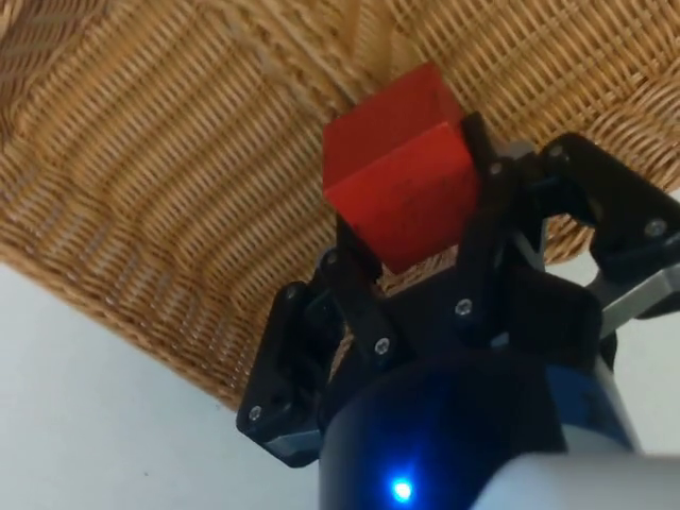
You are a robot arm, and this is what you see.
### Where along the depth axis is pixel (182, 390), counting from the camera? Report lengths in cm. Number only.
50.3

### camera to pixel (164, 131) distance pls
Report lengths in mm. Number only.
362

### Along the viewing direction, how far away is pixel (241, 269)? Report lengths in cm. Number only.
42.0

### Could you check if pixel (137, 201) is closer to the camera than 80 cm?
Yes.

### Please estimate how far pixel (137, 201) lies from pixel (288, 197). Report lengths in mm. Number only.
90

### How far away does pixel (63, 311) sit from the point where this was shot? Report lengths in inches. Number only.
17.8

